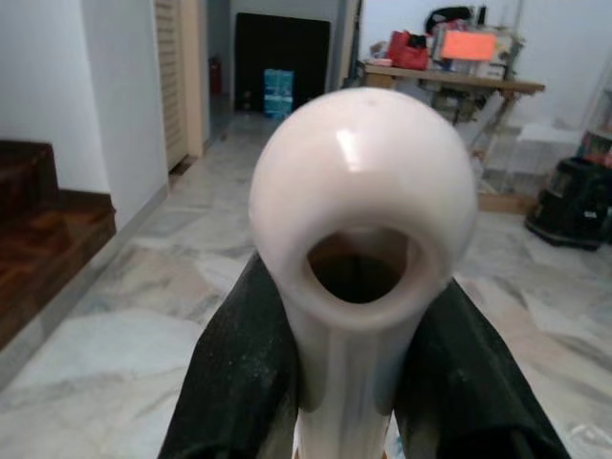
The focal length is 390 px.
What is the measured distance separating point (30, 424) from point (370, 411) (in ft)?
3.558

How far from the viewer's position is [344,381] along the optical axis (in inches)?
2.64

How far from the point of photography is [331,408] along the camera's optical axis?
0.245ft

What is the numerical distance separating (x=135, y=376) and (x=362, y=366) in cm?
108.9

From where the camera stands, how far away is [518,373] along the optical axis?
68mm

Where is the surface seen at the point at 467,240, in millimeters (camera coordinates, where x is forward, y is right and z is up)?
(63, 25, -2)

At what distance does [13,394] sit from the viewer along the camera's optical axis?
911mm

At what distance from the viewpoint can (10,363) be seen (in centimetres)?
93.5

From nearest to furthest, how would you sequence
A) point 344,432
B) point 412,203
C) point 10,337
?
point 412,203, point 344,432, point 10,337

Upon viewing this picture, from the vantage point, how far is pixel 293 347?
0.066 meters

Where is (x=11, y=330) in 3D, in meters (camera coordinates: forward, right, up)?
(0.933, -0.726, -0.245)

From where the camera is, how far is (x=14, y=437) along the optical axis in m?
0.832

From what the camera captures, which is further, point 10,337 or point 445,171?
point 10,337

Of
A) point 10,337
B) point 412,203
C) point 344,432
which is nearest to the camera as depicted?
point 412,203

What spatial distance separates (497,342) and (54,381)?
1162 mm

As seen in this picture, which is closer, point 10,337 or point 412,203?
point 412,203

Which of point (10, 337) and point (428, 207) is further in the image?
point (10, 337)

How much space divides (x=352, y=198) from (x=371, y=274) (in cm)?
1.4

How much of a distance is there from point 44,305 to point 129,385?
0.336 meters

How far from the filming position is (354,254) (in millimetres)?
61

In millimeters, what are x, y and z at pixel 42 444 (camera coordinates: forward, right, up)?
(827, -576, -459)

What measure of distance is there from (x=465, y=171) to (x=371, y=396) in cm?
4.3

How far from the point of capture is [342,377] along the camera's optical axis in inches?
2.61
